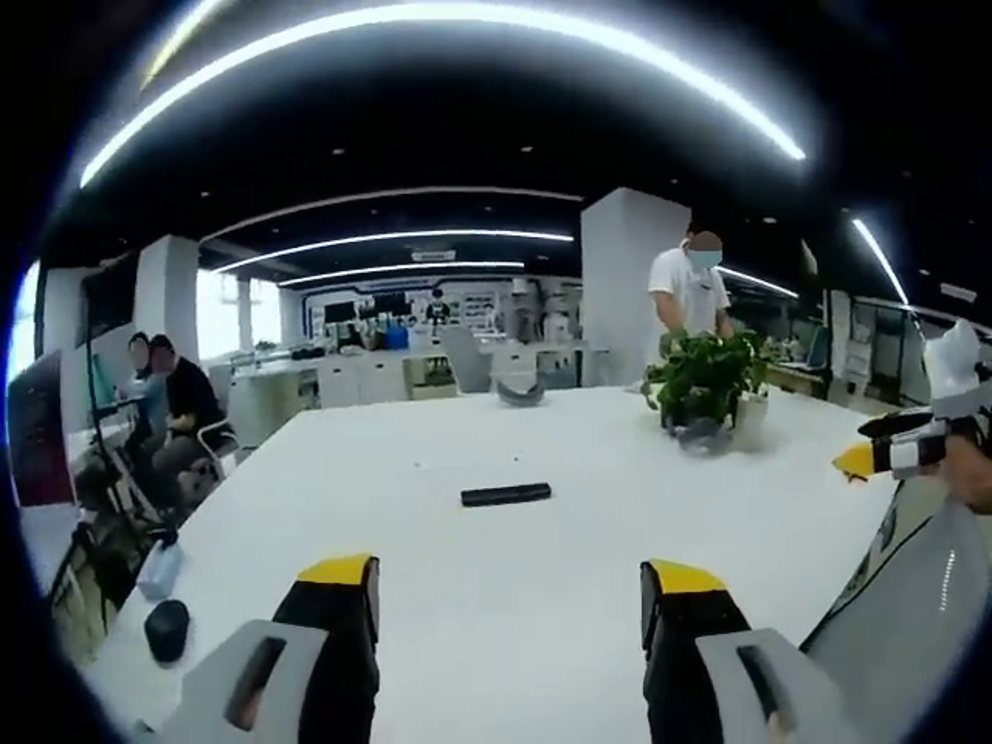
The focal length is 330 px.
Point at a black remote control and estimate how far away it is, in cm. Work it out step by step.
Location: (506, 495)
Edges: (460, 499), (550, 491)
Span in pixels = sqrt((550 - 460)**2 + (499 - 491)**2) = 90 px
True span ~ 14.9 cm
Depth = focal length * true span / span in pixels = 330 * 14.9 / 90 = 54.6 cm
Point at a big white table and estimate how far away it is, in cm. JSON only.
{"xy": [589, 543], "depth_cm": 40.8}
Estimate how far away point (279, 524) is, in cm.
40.1
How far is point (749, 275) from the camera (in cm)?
357.5
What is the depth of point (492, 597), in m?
0.32
